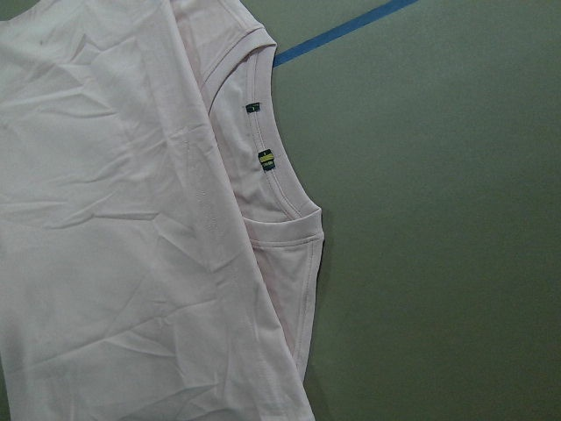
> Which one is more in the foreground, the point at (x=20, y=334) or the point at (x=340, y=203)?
In the depth comparison of the point at (x=20, y=334) and the point at (x=340, y=203), the closer one is the point at (x=340, y=203).
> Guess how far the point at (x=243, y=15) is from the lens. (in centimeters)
Relative to the camera, the point at (x=243, y=15) sits at a depth of 36.5cm.
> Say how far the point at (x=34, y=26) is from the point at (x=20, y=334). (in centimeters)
The point at (x=34, y=26) and the point at (x=20, y=334) are 33.4cm apart.
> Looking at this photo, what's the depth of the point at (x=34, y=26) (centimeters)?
Seen from the camera, the point at (x=34, y=26) lies at a depth of 45.2cm.
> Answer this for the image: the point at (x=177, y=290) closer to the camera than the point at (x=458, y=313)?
Nope.
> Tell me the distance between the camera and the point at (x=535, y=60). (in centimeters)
The distance from the camera to the point at (x=535, y=60) is 29.2cm.
